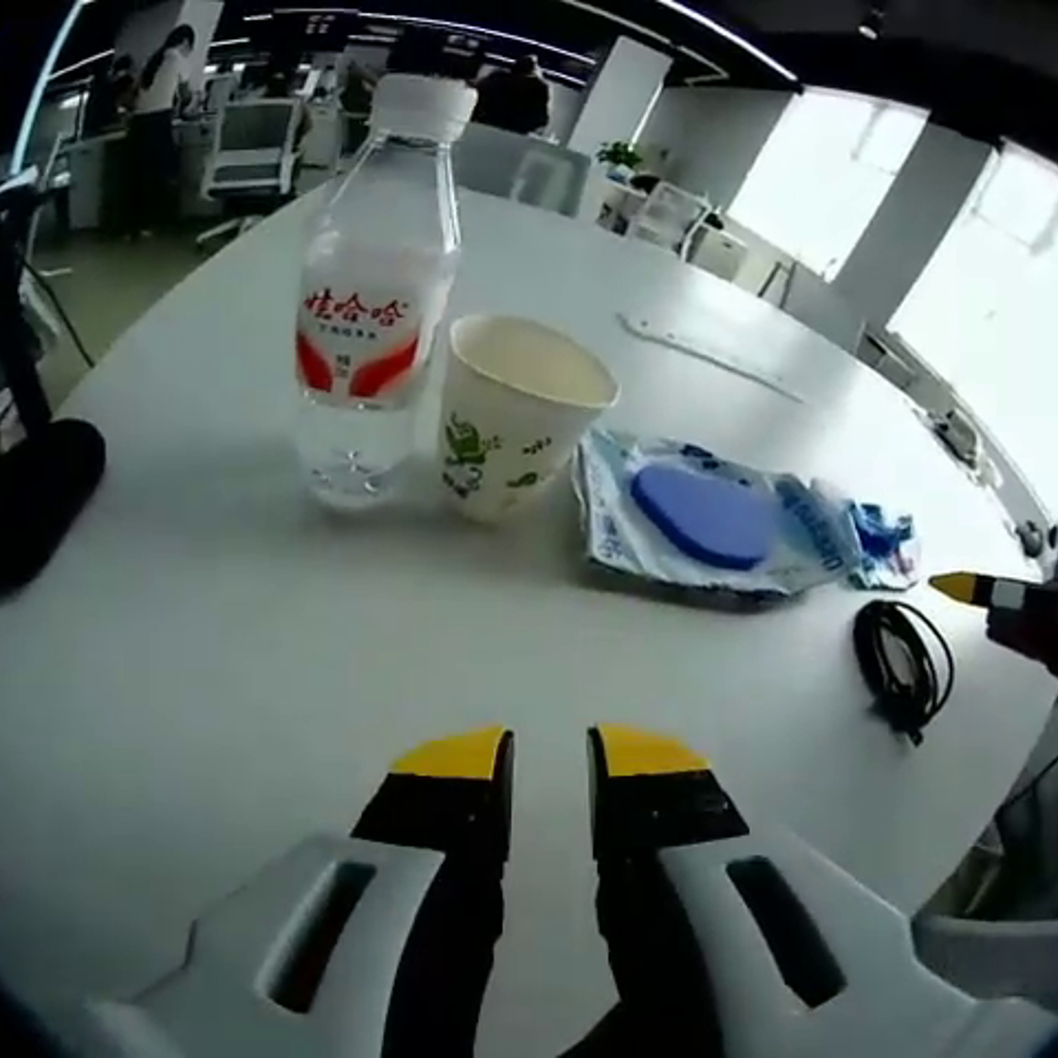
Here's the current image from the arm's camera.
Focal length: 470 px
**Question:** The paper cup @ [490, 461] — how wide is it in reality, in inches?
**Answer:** Probably around 2.3 inches.

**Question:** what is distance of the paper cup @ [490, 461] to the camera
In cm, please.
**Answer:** 18.7 centimetres from the camera.

